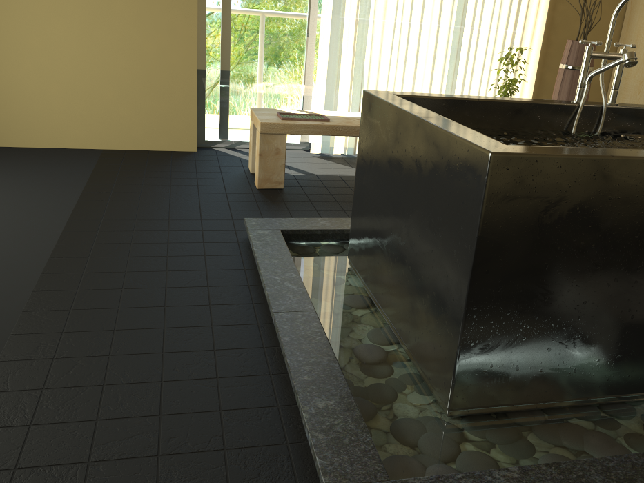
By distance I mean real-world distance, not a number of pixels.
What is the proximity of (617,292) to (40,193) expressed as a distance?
284 centimetres

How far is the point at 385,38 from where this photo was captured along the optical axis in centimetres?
436

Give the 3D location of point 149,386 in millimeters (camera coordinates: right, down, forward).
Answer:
(-481, 405, 1727)

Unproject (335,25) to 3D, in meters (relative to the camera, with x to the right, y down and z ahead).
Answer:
(0.09, -1.52, 4.28)

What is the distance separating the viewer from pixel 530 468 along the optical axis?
1396mm

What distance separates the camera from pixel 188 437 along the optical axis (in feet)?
5.06

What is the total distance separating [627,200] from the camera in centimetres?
152

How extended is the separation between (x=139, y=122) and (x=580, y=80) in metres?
2.93

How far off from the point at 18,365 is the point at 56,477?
51cm

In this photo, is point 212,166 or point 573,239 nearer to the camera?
point 573,239

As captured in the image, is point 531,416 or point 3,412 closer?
point 3,412

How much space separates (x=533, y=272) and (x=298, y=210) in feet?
6.26

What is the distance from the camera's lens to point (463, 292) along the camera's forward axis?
1.54 meters

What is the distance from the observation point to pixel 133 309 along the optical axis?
7.02 feet

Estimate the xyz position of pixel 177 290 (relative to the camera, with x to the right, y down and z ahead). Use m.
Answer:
(-0.54, 0.18, 2.31)

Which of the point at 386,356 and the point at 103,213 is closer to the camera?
the point at 386,356

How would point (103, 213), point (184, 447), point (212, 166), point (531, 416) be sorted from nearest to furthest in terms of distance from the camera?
1. point (184, 447)
2. point (531, 416)
3. point (103, 213)
4. point (212, 166)

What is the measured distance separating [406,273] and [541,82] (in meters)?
3.50

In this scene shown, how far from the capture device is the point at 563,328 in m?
1.62

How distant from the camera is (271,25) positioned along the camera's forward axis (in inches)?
172

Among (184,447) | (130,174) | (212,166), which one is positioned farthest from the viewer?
(212,166)

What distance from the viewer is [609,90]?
4.93 meters

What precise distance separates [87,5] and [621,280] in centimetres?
365
